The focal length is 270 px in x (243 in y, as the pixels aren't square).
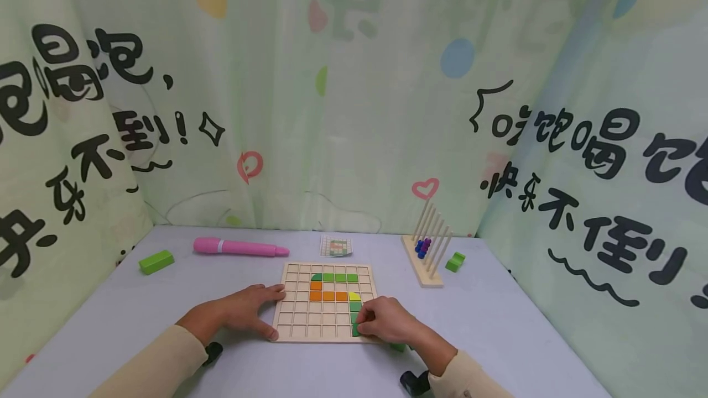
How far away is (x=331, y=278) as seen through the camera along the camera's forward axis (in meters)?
0.66

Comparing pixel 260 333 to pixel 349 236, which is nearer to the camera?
pixel 260 333

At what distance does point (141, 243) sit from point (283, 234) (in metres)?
0.36

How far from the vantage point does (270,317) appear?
550 mm

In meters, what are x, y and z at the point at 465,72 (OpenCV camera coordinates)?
(0.281, -0.326, 0.625)

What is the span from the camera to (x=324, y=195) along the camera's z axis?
791 millimetres

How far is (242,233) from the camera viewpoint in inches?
30.17

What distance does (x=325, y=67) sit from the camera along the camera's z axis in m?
0.59

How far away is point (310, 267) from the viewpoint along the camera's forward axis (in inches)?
26.88

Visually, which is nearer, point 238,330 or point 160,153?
point 238,330

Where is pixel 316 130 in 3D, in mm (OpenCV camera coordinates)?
(-73, -194, 691)

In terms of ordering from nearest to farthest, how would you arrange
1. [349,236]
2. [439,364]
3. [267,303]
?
[439,364] → [267,303] → [349,236]

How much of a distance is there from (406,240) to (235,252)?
48.7cm

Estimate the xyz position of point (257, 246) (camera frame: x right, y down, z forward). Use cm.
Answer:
(-22.5, 13.8, 69.5)

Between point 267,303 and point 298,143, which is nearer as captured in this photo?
point 267,303

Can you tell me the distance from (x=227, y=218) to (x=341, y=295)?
39.8 cm

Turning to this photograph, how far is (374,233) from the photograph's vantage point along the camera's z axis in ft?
2.78

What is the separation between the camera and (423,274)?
0.70m

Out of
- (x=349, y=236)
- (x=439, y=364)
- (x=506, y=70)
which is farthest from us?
(x=349, y=236)

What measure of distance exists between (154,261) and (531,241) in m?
0.92

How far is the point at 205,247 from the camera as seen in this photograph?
0.67m

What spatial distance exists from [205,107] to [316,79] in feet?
0.83

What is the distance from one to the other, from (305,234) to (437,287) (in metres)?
0.40
